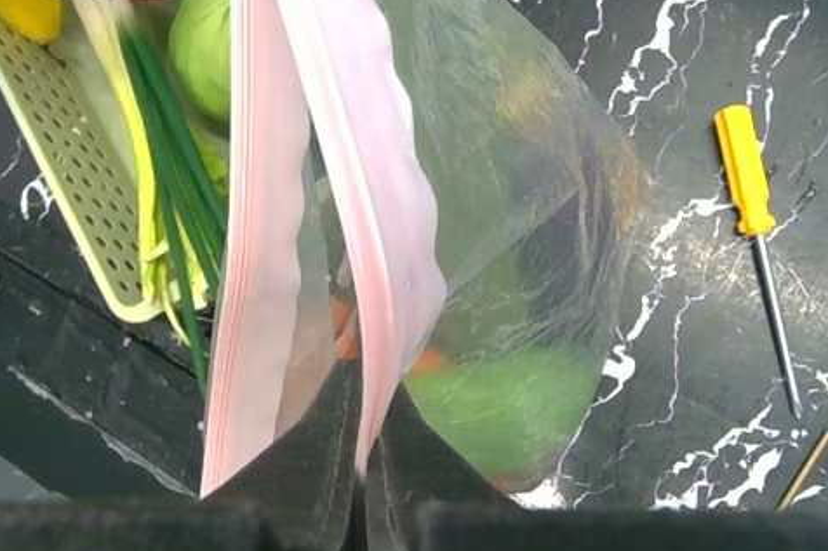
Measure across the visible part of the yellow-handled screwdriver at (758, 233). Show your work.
Physical span ≈ 16.4 cm
Edges: (730, 106), (800, 416)
Span in the image = sqrt((800 - 730)^2 + (416 - 106)^2) = 318 px
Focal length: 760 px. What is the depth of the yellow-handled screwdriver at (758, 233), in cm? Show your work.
Depth = focal length * physical span / span in the image = 760 * 16.4 / 318 = 39.2 cm
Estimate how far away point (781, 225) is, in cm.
39.5
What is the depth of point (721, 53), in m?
0.41
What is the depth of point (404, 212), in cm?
9.6
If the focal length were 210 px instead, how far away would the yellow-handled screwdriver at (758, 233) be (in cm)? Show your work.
Depth = focal length * physical span / span in the image = 210 * 16.4 / 318 = 10.8 cm
